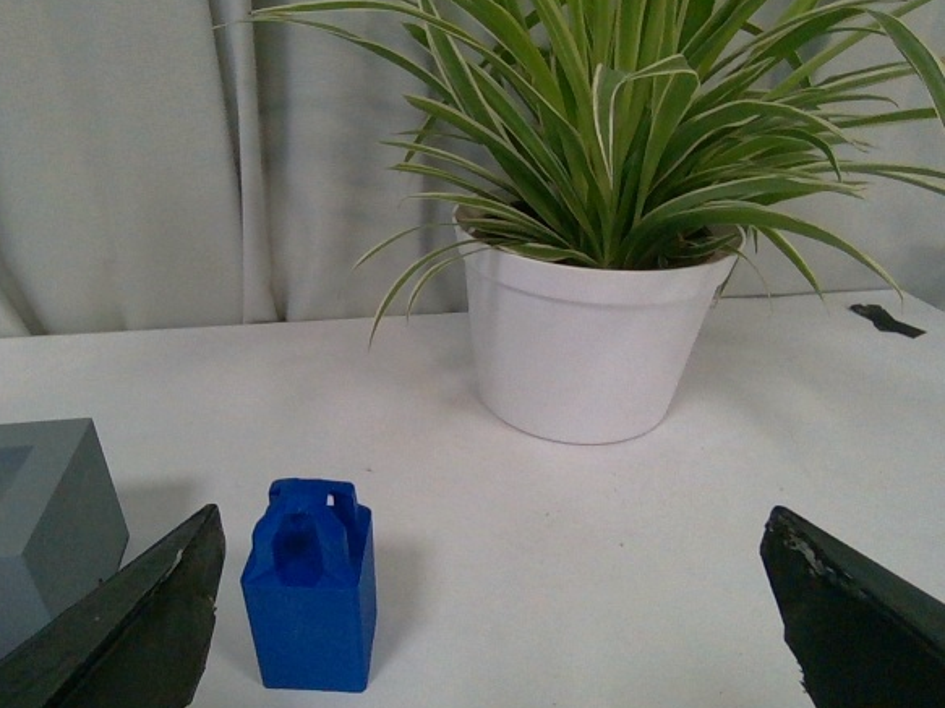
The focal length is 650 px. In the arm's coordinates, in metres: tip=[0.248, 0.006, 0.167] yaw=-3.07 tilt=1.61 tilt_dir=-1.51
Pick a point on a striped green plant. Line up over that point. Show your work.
Striped green plant: at (637, 110)
Where the gripper would land: below the picture
Gap right in the picture: about 0.098 m
Gap up in the picture: about 0.268 m
Picture right, in the arm's axes = (cos(yaw), sin(yaw)) = (cos(-3.07), sin(-3.07)) = (-0.997, -0.072)
Picture up, in the arm's axes = (-sin(yaw), cos(yaw)) = (0.072, -0.997)
Move = gap right * picture right + gap up * picture up = 0.098 * (-0.997, -0.072) + 0.268 * (0.072, -0.997) = (-0.078, -0.274) m
New position = tip + move = (0.248, 0.006) + (-0.078, -0.274) = (0.170, -0.268) m
Distance to move = sqrt((-0.078)^2 + (-0.274)^2) = 0.285 m
Lined up before moving (within 0.02 m)? 0.285 >= 0.02, so no
